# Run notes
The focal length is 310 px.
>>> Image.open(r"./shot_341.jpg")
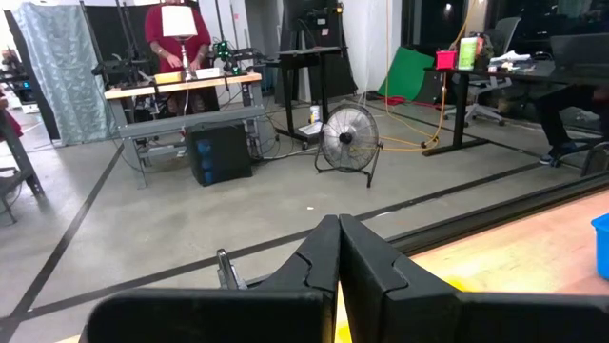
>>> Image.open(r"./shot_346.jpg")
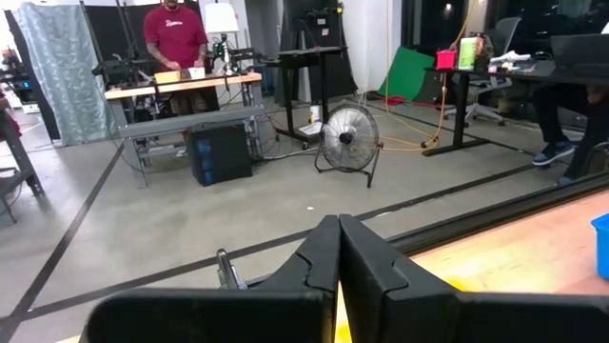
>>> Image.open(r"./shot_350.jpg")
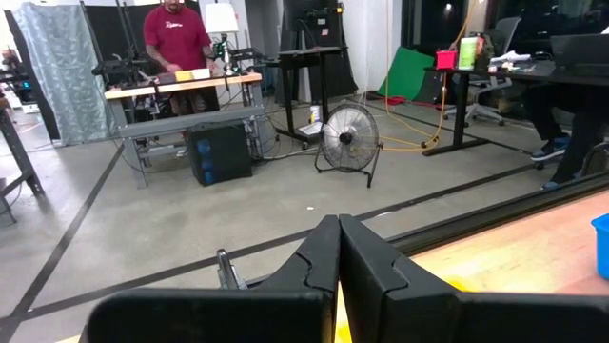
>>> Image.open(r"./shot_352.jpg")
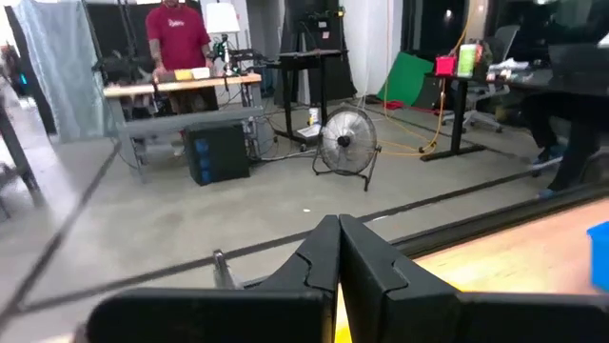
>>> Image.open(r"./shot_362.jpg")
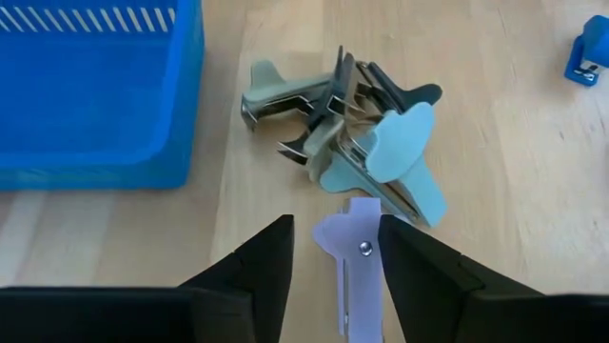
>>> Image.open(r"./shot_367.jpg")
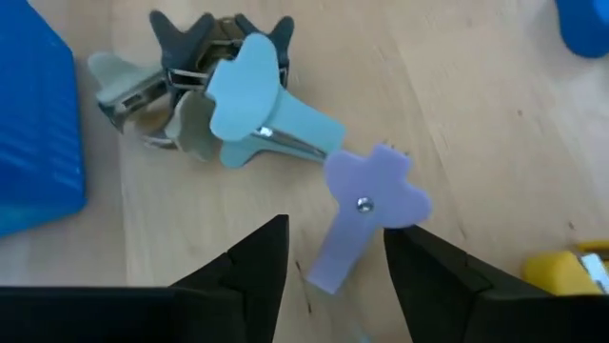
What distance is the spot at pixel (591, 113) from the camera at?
0.12m
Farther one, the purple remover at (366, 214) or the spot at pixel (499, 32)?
The spot at pixel (499, 32)
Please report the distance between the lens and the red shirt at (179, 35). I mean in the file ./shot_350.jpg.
2.49m
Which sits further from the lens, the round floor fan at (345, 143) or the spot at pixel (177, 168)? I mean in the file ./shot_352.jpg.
The spot at pixel (177, 168)
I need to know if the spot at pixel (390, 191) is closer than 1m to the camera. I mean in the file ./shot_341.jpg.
No
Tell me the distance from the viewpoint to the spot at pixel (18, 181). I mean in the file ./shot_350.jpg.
2.36m
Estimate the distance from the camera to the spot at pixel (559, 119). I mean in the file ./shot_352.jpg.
2.14m
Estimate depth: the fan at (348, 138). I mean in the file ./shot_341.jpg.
2.32m
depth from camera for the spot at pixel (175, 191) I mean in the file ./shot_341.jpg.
2.52m
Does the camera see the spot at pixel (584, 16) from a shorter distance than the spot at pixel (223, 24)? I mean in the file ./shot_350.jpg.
No
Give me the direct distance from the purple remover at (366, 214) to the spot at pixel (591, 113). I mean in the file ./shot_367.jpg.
0.11m
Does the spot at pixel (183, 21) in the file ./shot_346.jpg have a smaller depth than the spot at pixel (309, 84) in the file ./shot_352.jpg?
Yes
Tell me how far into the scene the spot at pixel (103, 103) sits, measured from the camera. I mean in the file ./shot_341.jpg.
3.75m
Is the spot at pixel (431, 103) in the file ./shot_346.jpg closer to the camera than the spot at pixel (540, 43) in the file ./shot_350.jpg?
No
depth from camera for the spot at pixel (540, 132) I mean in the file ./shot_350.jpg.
2.30m
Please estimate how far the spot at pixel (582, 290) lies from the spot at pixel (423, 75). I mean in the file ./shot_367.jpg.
0.10m
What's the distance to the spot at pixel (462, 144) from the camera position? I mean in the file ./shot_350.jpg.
2.85m
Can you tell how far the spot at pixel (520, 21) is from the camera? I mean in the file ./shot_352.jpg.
3.38m
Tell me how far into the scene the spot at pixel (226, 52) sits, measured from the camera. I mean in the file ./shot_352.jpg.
2.70m
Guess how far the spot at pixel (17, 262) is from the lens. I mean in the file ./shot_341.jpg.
1.81m
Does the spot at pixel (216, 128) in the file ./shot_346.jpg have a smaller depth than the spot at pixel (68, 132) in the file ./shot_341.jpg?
Yes
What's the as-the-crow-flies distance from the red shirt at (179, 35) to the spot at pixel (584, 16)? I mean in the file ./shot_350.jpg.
3.94m
